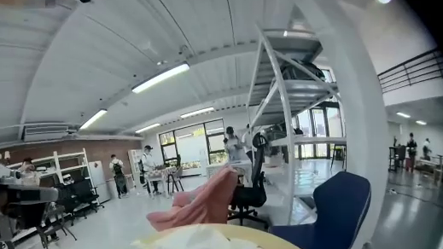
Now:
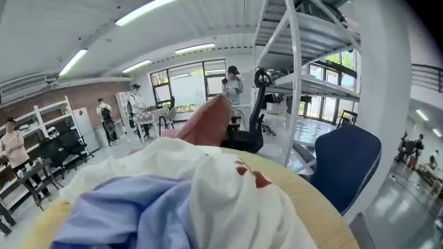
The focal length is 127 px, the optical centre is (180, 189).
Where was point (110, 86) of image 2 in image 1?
[123, 144]
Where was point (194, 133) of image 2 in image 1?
[207, 202]
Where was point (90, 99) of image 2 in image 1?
[105, 153]
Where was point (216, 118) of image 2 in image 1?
[225, 187]
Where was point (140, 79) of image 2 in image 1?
[150, 139]
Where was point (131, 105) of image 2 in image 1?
[142, 163]
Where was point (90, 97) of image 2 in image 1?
[105, 152]
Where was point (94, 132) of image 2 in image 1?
[106, 184]
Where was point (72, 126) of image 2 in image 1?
[87, 176]
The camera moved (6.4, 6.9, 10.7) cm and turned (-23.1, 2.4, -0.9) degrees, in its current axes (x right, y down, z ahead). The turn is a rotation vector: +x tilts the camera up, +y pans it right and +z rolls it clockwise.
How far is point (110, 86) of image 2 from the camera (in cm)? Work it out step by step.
Match in image 1: (123, 144)
Lens distortion: too large to triangulate
Depth by eye ~ 405.4 cm
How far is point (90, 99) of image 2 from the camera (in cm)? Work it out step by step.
Match in image 1: (105, 153)
Lens distortion: too large to triangulate
Depth by eye ~ 350.2 cm
